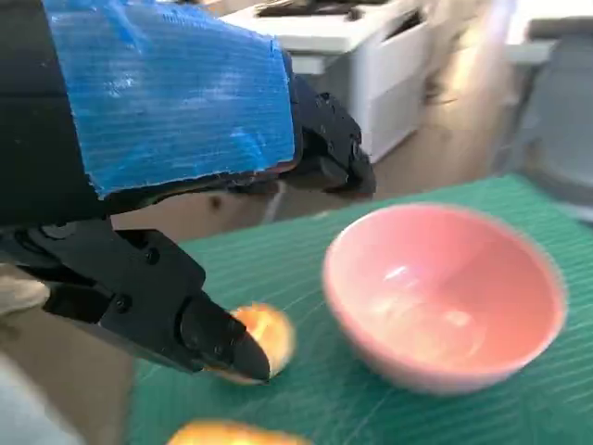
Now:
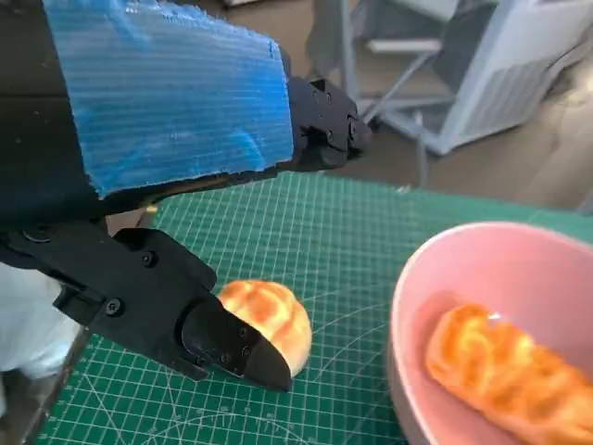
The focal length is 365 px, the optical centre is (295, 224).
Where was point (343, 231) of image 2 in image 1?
[288, 258]
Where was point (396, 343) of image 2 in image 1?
[331, 303]
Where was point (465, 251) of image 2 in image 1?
[364, 237]
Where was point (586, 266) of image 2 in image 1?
[438, 218]
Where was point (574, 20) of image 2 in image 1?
[414, 46]
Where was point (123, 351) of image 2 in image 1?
[157, 398]
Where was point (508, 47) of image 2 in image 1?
[374, 79]
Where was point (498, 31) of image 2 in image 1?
[361, 71]
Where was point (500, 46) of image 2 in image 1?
[368, 81]
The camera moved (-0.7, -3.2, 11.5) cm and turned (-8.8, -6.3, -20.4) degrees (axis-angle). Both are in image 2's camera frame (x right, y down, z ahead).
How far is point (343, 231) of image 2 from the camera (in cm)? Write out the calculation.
Match in image 1: (288, 258)
Lens distortion: small
Without the rotation = (288, 258) rotated by (8.8, 6.3, 20.4) degrees = (326, 205)
Disparity in y = 205 − 231 = -26 px
Pixels from centre = 205 − 224 = -19 px
Depth = (focal length × move down − pixels from centre × move ahead) / disparity = (365 × (-3.2) − (-19) × 11.5) / (-26) = (-1168 − (-218.5)) / (-26) = -949.5 / (-26) = 36.5 cm
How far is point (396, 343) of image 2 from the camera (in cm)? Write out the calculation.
Match in image 1: (331, 303)
Lens distortion: small
Without the rotation = (331, 303) rotated by (8.8, 6.3, 20.4) degrees = (350, 262)
Disparity in y = 262 − 343 = -81 px
Pixels from centre = 262 − 224 = 38 px
Depth = (focal length × move down − pixels from centre × move ahead) / disparity = (365 × (-3.2) − 38 × 11.5) / (-81) = (-1168 − 437) / (-81) = -1605 / (-81) = 19.8 cm
